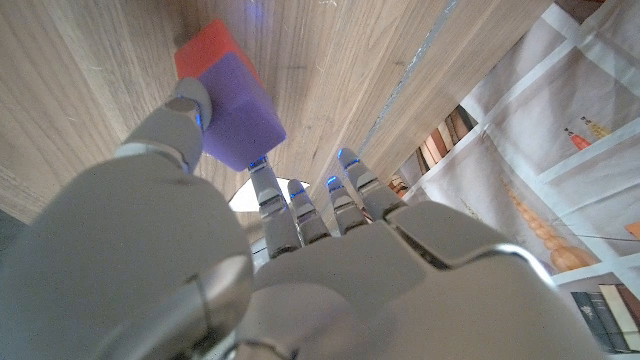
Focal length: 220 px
Work out how far pixel (118, 64) is from the camera's viewpoint.
(A) 29 in (B) 6 in (C) 17 in (D) 10 in
B
From where this photo was taken, how far away is pixel (422, 160)?
(A) 25 in (B) 18 in
A
Straight-line distance, pixel (422, 160) to pixel (448, 175)?
(A) 3 in (B) 6 in (C) 29 in (D) 14 in
A
